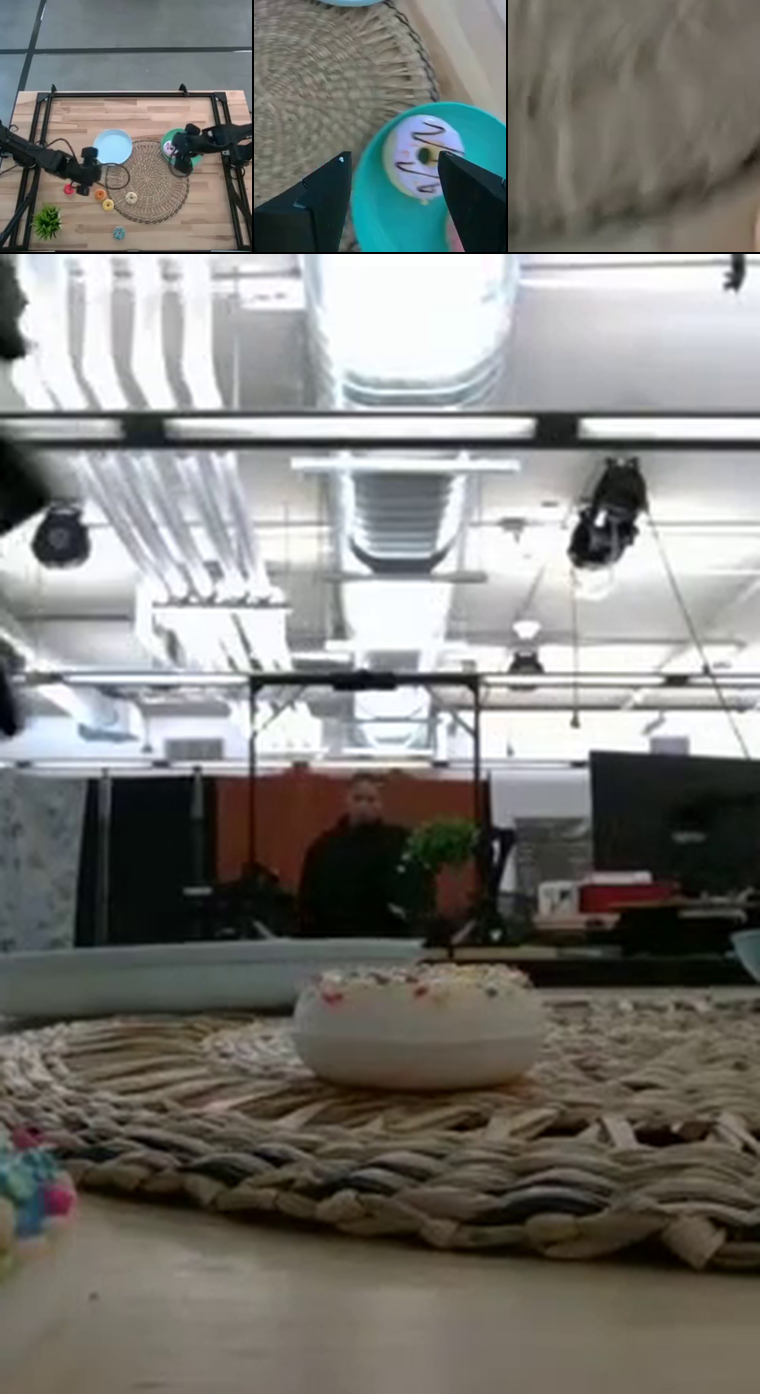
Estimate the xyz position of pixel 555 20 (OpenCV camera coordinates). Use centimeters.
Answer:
(-3.2, -4.2, 21.3)

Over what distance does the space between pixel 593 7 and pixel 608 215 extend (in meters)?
0.08

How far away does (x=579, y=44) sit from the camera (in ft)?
0.69

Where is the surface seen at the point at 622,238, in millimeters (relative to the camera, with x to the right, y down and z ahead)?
(-4, 40, 189)

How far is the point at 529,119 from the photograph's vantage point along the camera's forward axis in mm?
203

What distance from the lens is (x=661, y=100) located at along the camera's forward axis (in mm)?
202

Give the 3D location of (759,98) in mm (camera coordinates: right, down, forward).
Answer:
(41, -9, 201)

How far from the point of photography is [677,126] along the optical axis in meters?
0.20

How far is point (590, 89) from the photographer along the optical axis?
0.671 feet

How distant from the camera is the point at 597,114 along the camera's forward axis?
202 millimetres

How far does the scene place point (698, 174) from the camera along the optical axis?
7.65 inches

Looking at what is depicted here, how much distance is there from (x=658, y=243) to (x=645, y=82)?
5.9 cm

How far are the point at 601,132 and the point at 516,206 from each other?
0.139 feet

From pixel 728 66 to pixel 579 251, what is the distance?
0.277 ft

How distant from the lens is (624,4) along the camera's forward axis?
21.3cm

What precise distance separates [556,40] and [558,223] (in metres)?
0.07

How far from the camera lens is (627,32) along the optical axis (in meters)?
0.21
